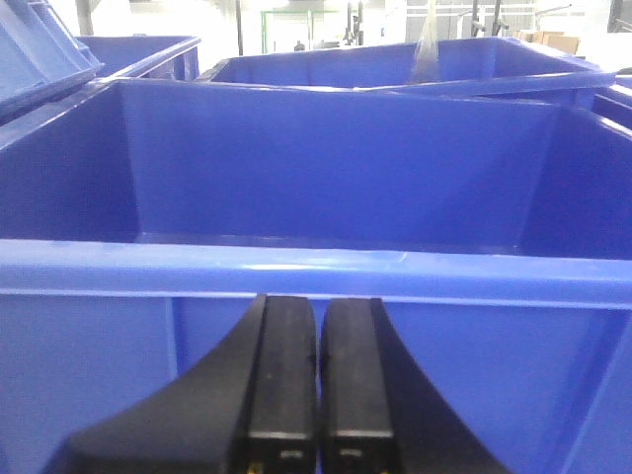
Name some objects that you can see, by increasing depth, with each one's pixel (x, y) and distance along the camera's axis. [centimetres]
- blue plastic bin: [40, 61]; 45.4 cm
- blue plastic bin: [614, 103]; 51.3 cm
- blue plastic bin: [139, 220]; 53.7 cm
- blue plastic bin: [169, 57]; 78.2 cm
- blue plastic bin: [504, 67]; 79.0 cm

